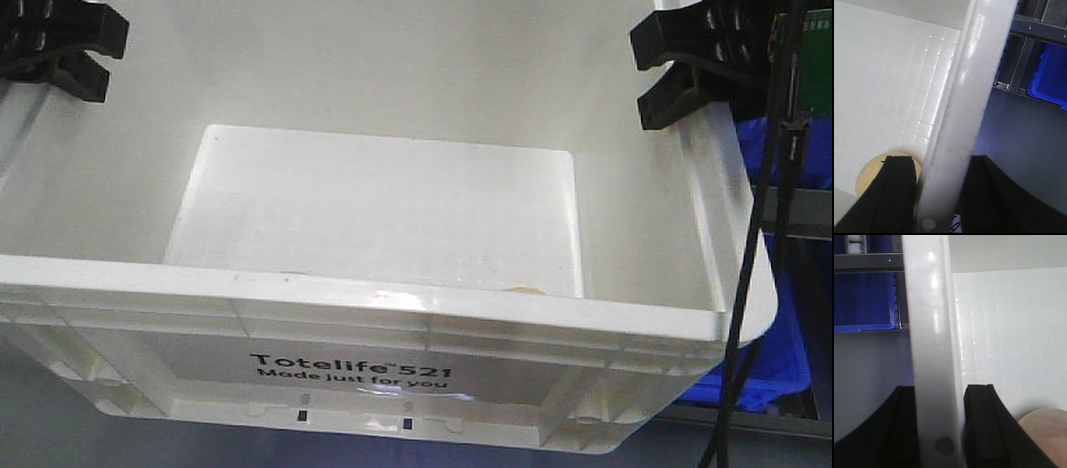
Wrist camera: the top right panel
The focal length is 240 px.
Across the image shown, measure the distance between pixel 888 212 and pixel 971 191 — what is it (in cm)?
3.1

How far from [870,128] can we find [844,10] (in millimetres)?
175

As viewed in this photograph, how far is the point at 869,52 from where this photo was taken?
315 millimetres

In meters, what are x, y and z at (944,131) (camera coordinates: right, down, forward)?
(-0.002, 0.005, 0.082)

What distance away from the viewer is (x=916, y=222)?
0.09 metres

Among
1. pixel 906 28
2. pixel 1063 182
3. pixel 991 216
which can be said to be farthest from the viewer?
pixel 1063 182

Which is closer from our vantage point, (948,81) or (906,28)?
(948,81)

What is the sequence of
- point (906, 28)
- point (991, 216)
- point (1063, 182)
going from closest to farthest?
point (991, 216), point (906, 28), point (1063, 182)

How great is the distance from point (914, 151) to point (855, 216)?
26.6 centimetres

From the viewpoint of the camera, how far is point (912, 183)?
0.09 meters

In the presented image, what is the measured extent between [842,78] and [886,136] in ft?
0.33

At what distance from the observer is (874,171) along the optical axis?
29.5 cm

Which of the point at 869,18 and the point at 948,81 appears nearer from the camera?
the point at 948,81

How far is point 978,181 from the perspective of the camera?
0.308ft

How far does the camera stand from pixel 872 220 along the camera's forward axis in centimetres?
6.9

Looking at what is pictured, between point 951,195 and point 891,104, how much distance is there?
261mm

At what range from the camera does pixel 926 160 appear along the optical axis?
0.09 m

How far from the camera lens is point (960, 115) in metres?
0.08

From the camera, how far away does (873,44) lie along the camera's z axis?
12.43 inches

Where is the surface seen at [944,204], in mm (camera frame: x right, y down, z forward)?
(-2, 31, 86)

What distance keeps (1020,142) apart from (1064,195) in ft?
0.99

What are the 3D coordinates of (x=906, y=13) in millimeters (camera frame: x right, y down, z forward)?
(-57, -135, 307)

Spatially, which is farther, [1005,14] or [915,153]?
[915,153]
